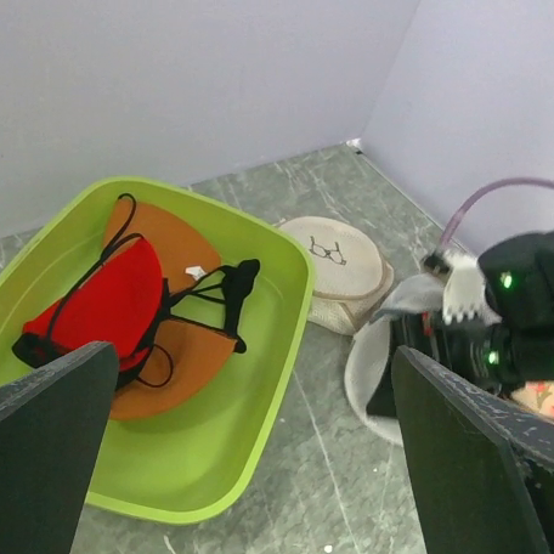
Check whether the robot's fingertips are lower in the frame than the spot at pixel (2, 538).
no
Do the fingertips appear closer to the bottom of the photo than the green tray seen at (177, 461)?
no
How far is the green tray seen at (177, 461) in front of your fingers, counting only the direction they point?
~10.8 centimeters
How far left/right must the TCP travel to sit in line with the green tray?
8.5 centimeters left
